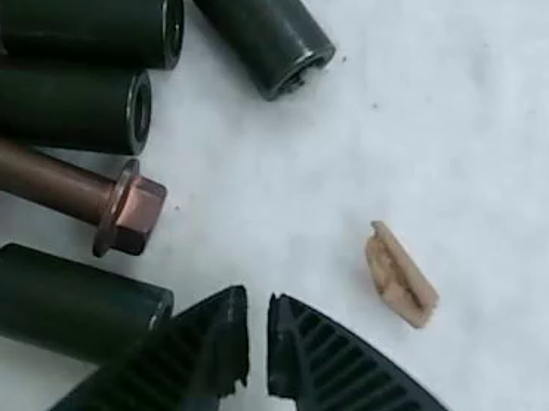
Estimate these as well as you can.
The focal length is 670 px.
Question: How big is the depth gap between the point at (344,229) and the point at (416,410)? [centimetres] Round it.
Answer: 5

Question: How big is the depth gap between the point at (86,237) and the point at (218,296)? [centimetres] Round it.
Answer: 2

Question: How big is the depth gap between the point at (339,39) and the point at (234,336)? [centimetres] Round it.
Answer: 3

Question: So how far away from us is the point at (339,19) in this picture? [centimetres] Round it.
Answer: 15

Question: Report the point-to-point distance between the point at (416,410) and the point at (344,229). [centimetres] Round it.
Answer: 5

